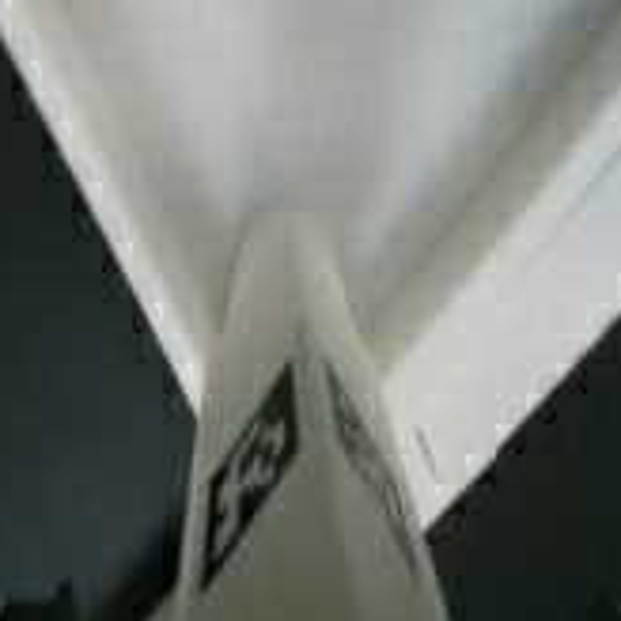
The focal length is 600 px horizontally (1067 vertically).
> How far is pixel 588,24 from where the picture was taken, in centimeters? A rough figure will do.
17 cm
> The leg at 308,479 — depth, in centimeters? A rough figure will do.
8 cm
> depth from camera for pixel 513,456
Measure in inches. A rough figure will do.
8 in
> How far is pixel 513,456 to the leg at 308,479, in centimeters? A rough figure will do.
13 cm
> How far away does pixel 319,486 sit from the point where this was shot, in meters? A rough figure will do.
0.08 m
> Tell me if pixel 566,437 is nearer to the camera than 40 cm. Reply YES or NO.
YES
